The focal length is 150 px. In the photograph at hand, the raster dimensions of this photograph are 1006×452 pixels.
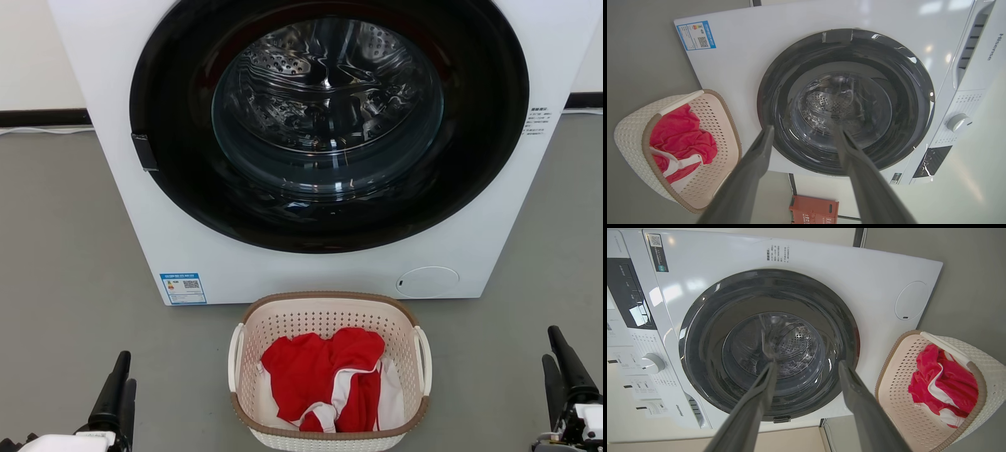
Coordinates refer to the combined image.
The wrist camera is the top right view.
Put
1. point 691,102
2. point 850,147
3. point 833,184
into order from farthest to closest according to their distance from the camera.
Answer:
point 833,184, point 691,102, point 850,147

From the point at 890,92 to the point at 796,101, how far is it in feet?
0.860

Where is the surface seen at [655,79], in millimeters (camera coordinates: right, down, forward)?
(-387, -68, 374)

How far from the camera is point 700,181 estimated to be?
449 mm

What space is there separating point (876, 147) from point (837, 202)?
1.223m

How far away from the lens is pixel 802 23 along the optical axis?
0.344m

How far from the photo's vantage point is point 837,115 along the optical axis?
1.688 feet

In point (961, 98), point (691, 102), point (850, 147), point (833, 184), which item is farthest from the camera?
point (833, 184)

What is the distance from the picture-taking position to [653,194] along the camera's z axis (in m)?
0.372

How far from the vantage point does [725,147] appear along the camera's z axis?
515mm

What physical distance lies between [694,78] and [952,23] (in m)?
0.690

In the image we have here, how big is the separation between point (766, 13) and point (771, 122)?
0.302 meters

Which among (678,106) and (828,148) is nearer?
(678,106)

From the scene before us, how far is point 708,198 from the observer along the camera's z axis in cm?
40.8

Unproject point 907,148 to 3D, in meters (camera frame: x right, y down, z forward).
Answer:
(0.293, 0.120, 0.423)

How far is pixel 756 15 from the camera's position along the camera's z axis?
1.171ft

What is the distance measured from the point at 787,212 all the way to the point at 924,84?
5.076 feet

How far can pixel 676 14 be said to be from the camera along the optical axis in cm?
41.4

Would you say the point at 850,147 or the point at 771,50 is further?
the point at 771,50

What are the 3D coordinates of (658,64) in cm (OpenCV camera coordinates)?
(-38.5, -10.8, 37.8)

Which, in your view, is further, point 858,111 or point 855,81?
point 858,111

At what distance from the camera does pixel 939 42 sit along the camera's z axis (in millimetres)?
306

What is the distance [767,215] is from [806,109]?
953 mm
